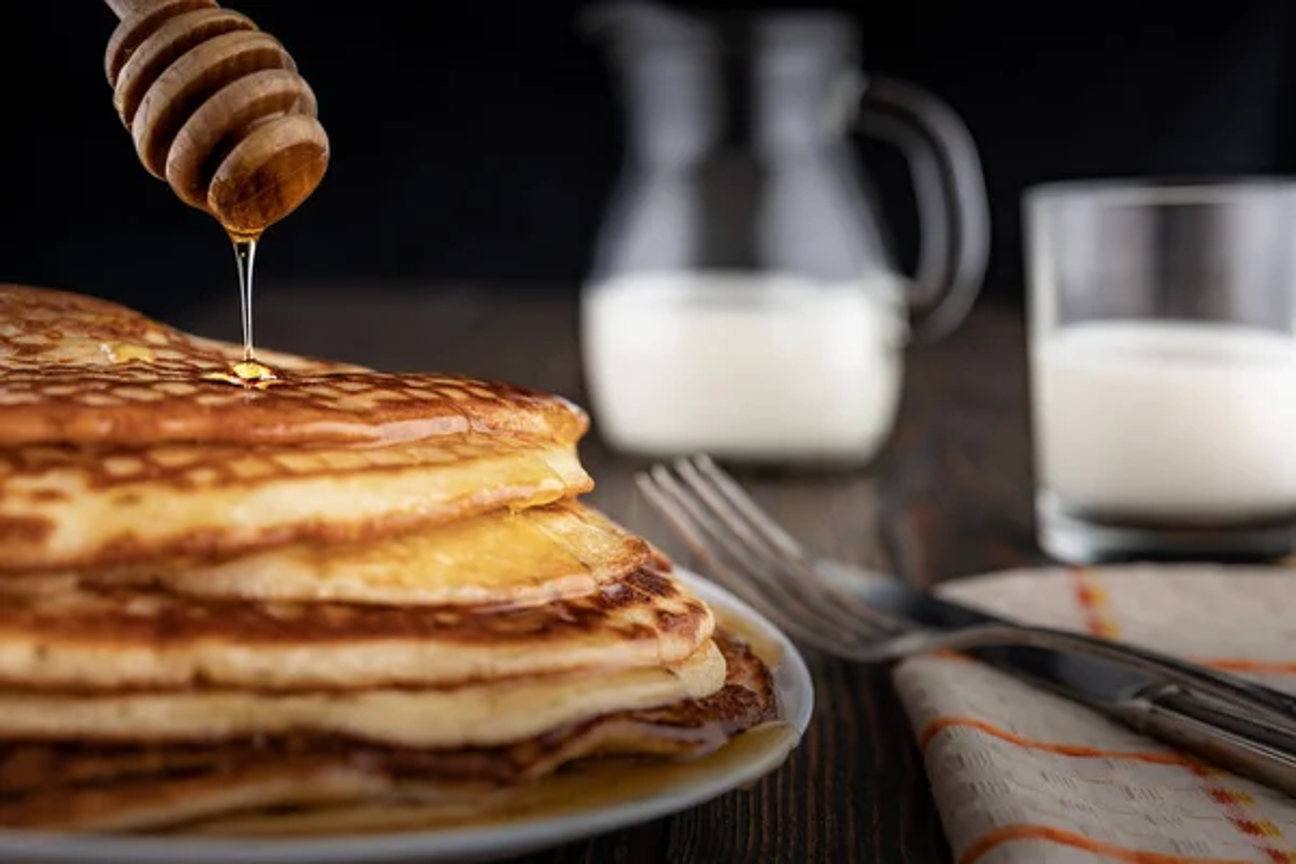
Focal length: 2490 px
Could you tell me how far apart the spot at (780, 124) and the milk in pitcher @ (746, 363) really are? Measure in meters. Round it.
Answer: Looks like 0.07m.
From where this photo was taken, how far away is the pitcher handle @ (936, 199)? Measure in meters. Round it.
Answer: That's 0.80m.
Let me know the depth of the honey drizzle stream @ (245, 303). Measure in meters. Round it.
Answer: About 0.45m from the camera.
